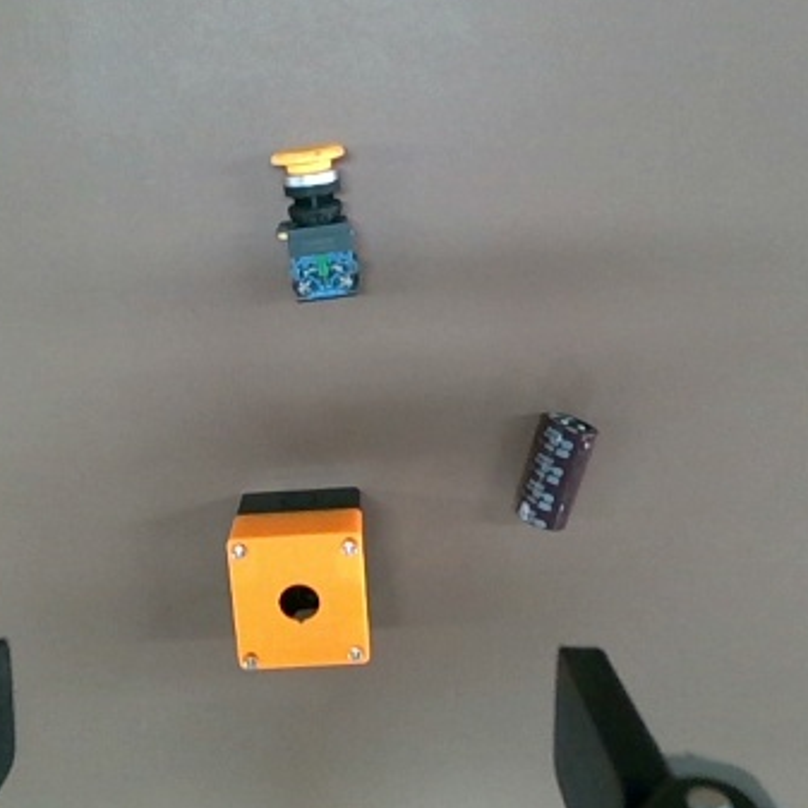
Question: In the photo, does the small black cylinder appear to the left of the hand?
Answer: no

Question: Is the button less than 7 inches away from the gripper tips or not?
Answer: no

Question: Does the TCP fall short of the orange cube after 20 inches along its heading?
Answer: no

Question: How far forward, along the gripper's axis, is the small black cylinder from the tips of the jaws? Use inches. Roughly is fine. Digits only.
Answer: 14

